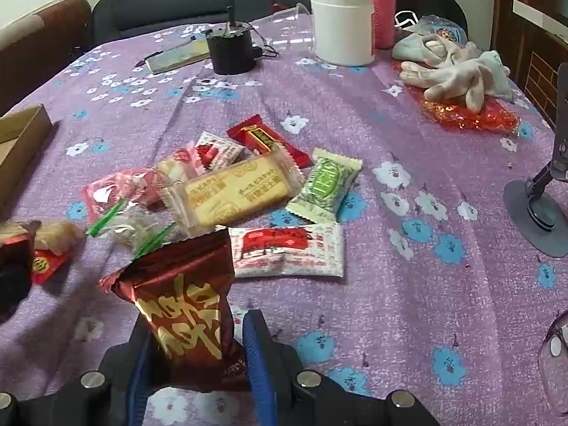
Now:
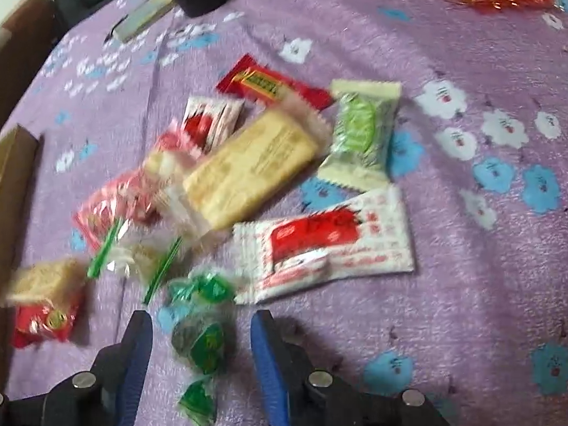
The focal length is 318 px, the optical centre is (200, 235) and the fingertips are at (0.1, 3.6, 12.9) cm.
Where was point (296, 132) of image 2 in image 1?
[279, 176]
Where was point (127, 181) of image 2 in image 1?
[141, 173]
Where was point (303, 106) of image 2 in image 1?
[288, 160]
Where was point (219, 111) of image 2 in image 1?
[225, 147]
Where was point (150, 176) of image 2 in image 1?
[162, 175]
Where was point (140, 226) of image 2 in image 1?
[143, 208]
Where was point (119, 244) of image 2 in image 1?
[122, 216]
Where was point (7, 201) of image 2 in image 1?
[11, 164]
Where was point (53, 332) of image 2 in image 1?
[32, 274]
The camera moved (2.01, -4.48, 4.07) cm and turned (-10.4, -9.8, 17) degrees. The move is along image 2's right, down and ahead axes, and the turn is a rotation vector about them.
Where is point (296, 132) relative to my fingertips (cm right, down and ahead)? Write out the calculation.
In image 1: (279, 176)
Lens distortion: small
With the camera's turn undone = (279, 176) rotated by (10.4, 9.8, -17) degrees = (313, 77)
Shift in y = 77 − 132 = -55 px
Pixels from centre = 77 − 235 = -158 px
Depth = (focal length × move down − pixels from centre × move ahead) / shift = (318 × (-4.48) − (-158) × 4.07) / (-55) = (-1424.64 − (-643.06)) / (-55) = -781.58 / (-55) = 14.2 cm
Right of the camera ≈ 4.6 cm
Down from the camera ≈ -4.9 cm
Offset = (right, down, depth) − fingertips = (4.6, -4.9, 14.2) − (0.1, 3.6, 12.9) = (4.5, -8.5, 1.3) cm
If I closed now, would that point be between the fingertips? no
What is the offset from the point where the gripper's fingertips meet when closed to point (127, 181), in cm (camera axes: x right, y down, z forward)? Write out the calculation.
In image 1: (141, 173)
Lens distortion: small
With the camera's turn undone = (141, 173) rotated by (10.4, 9.8, -17) degrees = (169, 126)
Shift in y = 126 − 181 = -55 px
Pixels from centre = 126 − 235 = -109 px
Depth = (focal length × move down − pixels from centre × move ahead) / shift = (318 × (-4.48) − (-109) × 4.07) / (-55) = (-1424.64 − (-443.63)) / (-55) = -981.01 / (-55) = 17.8 cm
Right of the camera ≈ -4.2 cm
Down from the camera ≈ -3.1 cm
Offset = (right, down, depth) − fingertips = (-4.2, -3.1, 17.8) − (0.1, 3.6, 12.9) = (-4.3, -6.7, 4.9) cm
If I closed now, would that point be between the fingertips? no
